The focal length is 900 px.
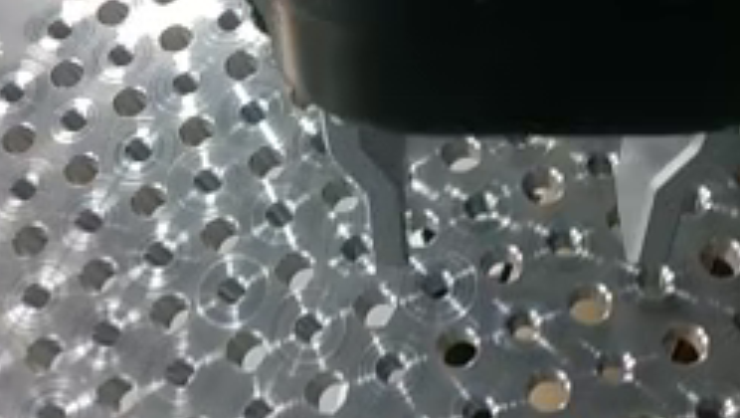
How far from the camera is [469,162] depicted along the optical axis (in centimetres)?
19.7

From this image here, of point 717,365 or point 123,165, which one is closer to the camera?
point 717,365

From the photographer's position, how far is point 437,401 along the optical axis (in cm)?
17.7

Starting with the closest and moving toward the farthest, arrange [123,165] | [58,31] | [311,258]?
1. [311,258]
2. [123,165]
3. [58,31]

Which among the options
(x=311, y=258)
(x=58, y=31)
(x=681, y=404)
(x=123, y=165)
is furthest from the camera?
(x=58, y=31)

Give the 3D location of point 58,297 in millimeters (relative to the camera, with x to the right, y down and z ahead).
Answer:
(-68, 19, 205)

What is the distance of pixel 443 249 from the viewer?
19.0 cm

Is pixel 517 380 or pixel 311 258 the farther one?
pixel 311 258

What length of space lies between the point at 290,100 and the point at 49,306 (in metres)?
0.070

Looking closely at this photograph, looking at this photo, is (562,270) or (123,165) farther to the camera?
(123,165)

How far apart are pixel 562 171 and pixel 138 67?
0.107 meters

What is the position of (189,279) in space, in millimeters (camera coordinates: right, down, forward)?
(-39, 15, 200)

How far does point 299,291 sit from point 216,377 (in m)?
0.024

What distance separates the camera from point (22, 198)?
218 millimetres

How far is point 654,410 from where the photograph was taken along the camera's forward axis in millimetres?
167

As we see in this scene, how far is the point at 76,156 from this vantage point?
0.721 feet

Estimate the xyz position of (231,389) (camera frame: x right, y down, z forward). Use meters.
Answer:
(-0.028, 0.037, 0.188)

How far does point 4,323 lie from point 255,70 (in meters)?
0.079

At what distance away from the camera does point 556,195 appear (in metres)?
0.194

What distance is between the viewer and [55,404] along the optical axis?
19.5 cm

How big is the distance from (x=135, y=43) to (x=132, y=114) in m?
0.020

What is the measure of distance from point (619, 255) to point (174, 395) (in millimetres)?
95

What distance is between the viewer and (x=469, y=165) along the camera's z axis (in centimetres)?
19.7
